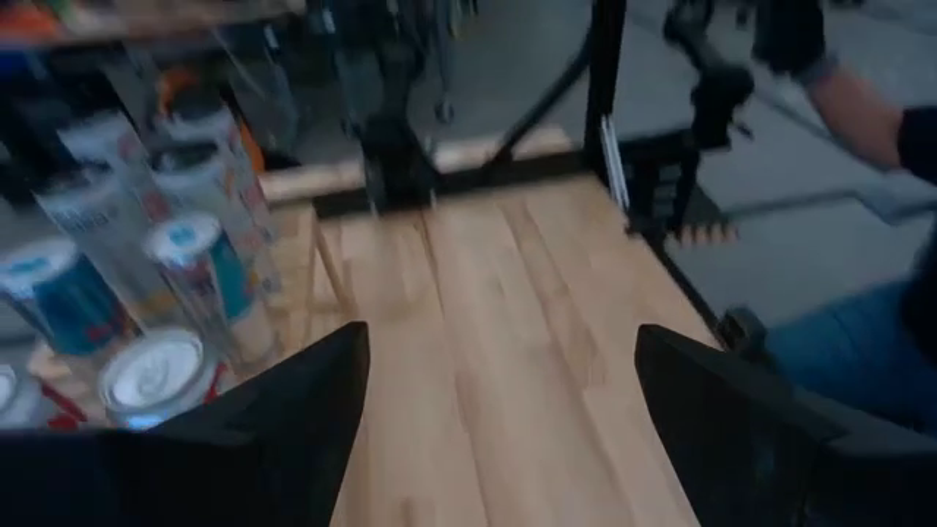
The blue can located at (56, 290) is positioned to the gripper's left.
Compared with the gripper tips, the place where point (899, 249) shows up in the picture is higher.
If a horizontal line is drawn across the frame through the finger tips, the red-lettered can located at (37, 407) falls below it.
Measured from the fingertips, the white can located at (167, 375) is 234 millimeters away.
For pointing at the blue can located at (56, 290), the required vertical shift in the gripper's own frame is down.
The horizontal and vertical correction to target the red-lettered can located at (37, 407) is 256 millimeters left and 109 millimeters down.
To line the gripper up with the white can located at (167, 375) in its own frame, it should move 177 millimeters left and 88 millimeters down.
